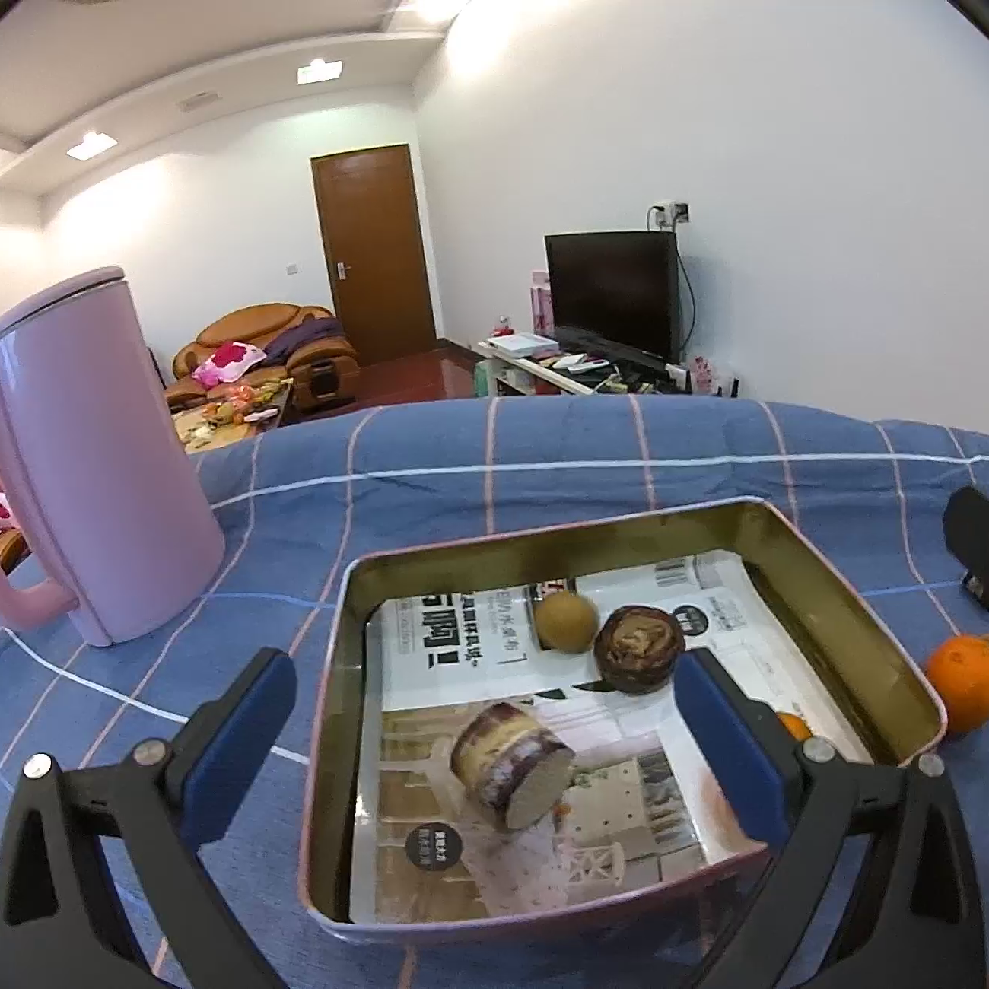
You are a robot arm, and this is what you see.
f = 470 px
Input: Depth estimate for the dark round fruit, please. [cm] Just the number.
Output: 16.5
Input: The brown kiwi less wide than 1 cm?
Output: No.
Input: Depth estimate for the pink metal tin, please. [cm] Just the number.
Output: 14.1
Input: Using depth, how far is the dark round fruit at [639, 649] from the brown kiwi at [567, 622]? [cm] Just the number.
Output: 3.6
